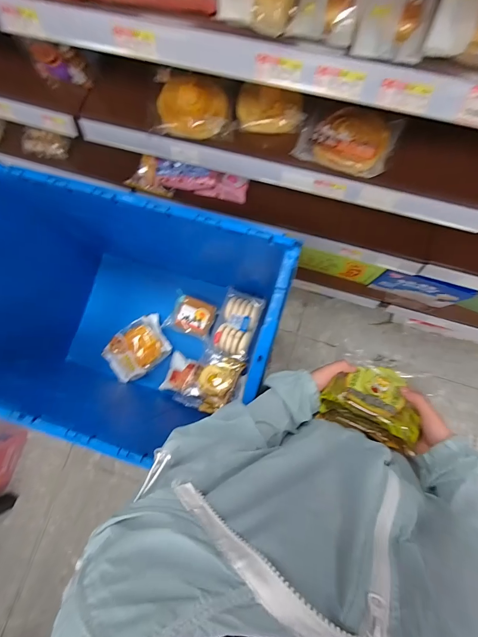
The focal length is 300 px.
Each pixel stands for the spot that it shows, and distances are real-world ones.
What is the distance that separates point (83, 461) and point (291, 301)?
125.1cm

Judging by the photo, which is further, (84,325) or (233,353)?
(84,325)

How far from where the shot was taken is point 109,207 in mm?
826

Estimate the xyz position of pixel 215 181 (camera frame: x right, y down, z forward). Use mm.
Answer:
(-68, -409, 895)

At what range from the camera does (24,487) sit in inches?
53.47

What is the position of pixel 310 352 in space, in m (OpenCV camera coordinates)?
(0.328, 0.159, 1.332)

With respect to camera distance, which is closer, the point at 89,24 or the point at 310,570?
the point at 310,570

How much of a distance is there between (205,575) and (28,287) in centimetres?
79.0

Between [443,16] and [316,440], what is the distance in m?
0.511

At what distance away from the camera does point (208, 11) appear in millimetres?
380

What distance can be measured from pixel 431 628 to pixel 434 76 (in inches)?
21.02

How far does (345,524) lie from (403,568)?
1.89 inches

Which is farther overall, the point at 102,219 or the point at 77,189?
the point at 102,219

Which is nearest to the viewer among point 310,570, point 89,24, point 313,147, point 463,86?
point 310,570

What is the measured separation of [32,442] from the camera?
1.354 meters

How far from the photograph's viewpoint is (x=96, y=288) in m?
0.905

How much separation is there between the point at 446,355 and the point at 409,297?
43.9 centimetres

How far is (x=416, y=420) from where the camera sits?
41.2 cm

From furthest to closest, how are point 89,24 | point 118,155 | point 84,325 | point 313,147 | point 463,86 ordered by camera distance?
point 118,155 > point 84,325 > point 313,147 > point 89,24 > point 463,86

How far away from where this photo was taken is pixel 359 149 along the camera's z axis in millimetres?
553

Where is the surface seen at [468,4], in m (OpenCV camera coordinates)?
(0.257, -0.349, 0.325)

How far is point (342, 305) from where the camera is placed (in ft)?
4.345

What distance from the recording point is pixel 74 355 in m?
0.894
